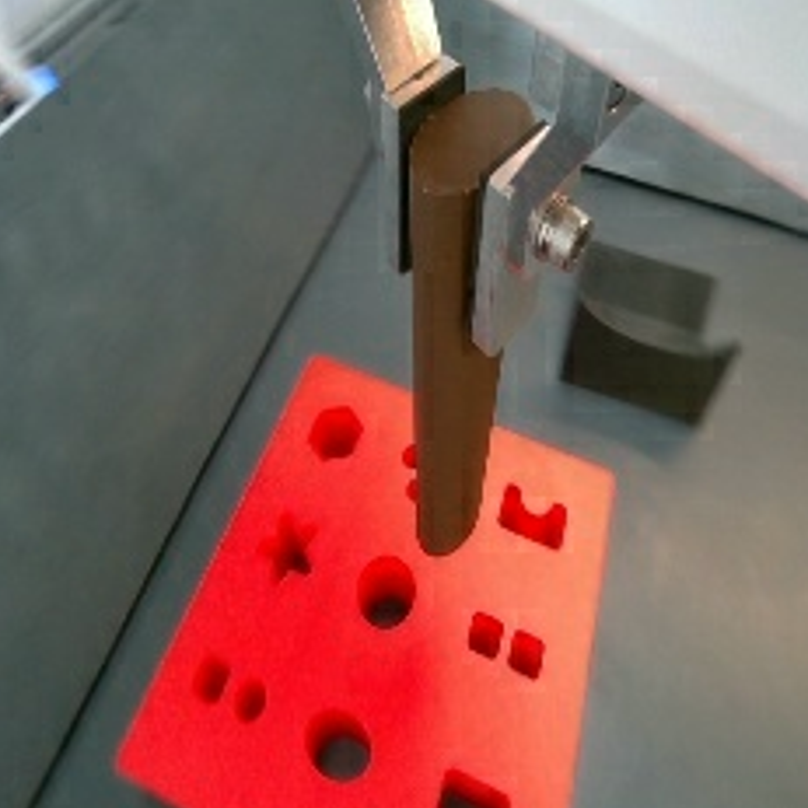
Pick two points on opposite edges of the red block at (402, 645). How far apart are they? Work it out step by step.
Physical size ≈ 22.6 cm
Endpoints: (210, 570), (578, 715)
Size in the image = √((578 − 210)² + (715 − 570)²) = 396 px
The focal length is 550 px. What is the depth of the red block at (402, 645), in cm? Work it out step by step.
Distance = focal length × physical size ÷ size in the image = 550 × 22.6 ÷ 396 = 31.4 cm
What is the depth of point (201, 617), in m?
0.324
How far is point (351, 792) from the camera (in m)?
0.283
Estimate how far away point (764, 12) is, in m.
0.060
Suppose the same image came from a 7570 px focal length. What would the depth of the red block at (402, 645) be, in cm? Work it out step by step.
Distance = focal length × physical size ÷ size in the image = 7570 × 22.6 ÷ 396 = 432.0 cm
